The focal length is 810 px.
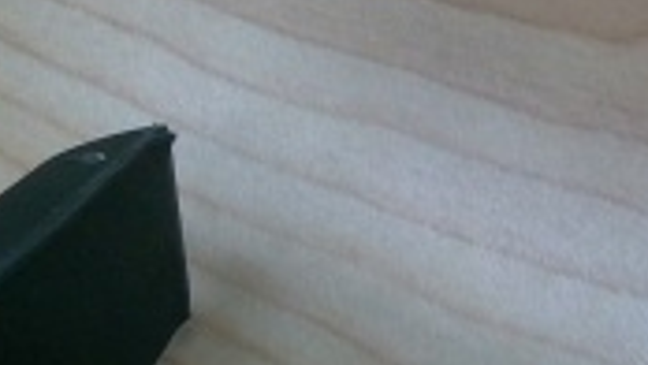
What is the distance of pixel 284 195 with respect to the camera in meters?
0.110

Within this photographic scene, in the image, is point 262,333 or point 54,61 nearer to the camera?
point 262,333

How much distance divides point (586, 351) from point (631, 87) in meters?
0.037

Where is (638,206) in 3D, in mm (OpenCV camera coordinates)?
(40, 3, 99)

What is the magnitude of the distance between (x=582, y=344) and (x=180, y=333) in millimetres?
49

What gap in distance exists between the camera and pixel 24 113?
0.406ft

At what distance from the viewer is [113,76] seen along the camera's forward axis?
12.3 centimetres

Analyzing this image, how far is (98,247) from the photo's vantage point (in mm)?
76

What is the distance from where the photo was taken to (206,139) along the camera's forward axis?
4.56 inches

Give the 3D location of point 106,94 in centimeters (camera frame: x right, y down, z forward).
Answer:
(-3.0, -1.3, 12.2)

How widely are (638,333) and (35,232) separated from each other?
65mm

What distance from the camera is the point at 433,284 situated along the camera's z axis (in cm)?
10.1

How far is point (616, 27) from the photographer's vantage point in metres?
0.109

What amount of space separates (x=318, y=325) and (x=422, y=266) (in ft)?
0.047

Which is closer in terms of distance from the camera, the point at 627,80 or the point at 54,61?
the point at 627,80

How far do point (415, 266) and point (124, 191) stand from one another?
0.039 m

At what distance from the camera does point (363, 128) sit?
0.111m

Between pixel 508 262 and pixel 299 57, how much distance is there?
42mm

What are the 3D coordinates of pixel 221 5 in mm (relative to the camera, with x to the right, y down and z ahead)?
(-15, -27, 125)

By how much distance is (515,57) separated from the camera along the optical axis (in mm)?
111
